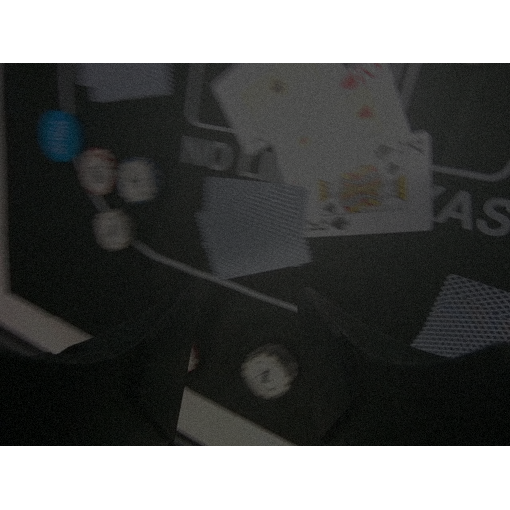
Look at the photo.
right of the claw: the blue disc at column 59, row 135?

no

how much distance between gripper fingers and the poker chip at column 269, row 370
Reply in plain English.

Measured at the fingertips, my distance to the poker chip at column 269, row 370 is 127 millimetres.

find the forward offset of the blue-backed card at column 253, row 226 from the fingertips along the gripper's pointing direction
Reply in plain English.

The along-axis distance from the fingertips to the blue-backed card at column 253, row 226 works out to 101 millimetres.

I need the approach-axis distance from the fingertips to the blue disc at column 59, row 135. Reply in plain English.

Moving straight along its axis, the tool tip reaches the level of the blue disc at column 59, row 135 after 215 millimetres.

